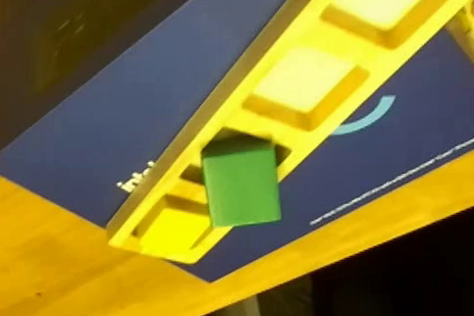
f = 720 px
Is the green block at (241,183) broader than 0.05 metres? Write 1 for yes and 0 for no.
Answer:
0
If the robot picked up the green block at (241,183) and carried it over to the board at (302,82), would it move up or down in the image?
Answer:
Up.
